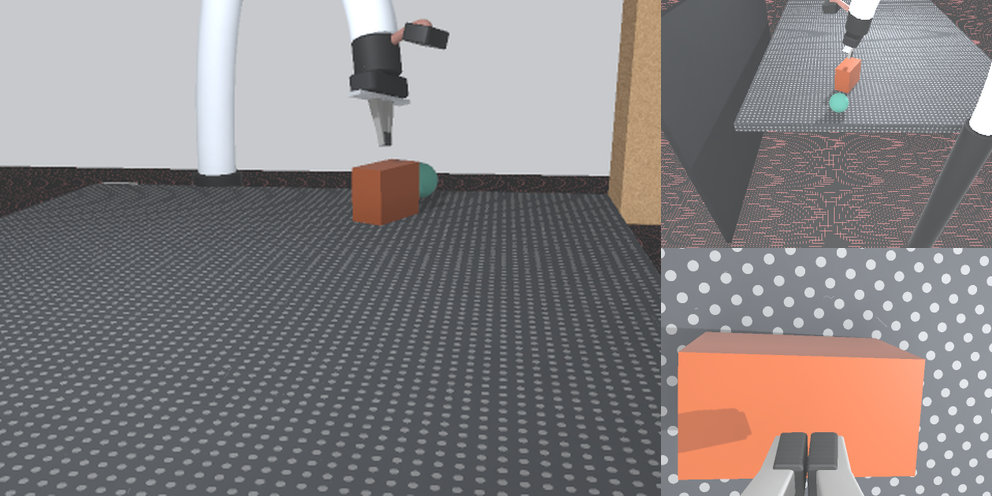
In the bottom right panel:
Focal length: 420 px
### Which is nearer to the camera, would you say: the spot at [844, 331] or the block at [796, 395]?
the block at [796, 395]

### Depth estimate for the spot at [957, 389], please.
25.6 centimetres

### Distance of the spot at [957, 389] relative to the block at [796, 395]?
13.0 centimetres

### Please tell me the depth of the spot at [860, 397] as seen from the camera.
16.8 centimetres

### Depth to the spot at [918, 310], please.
24.3 centimetres

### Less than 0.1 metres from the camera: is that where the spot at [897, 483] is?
no

